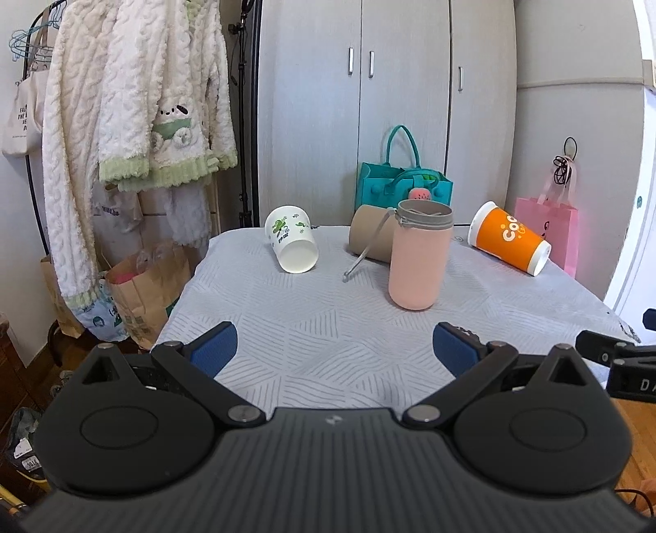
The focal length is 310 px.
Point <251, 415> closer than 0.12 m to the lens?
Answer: Yes.
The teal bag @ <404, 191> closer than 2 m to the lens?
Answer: Yes.
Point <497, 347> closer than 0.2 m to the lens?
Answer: Yes.
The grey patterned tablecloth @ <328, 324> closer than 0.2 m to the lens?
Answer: No.
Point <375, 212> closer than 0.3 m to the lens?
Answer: No.
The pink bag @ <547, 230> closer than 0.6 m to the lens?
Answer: No.
